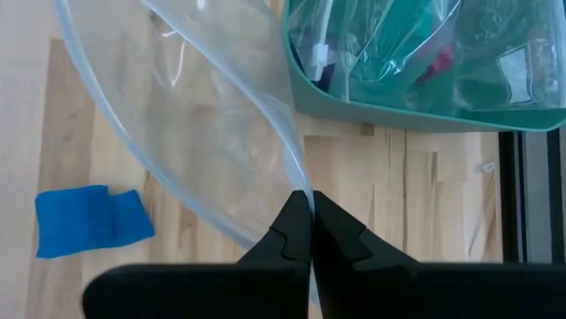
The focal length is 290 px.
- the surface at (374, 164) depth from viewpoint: 33.7 centimetres.
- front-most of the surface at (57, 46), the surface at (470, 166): The surface at (57, 46).
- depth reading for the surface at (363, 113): 25.3 centimetres.
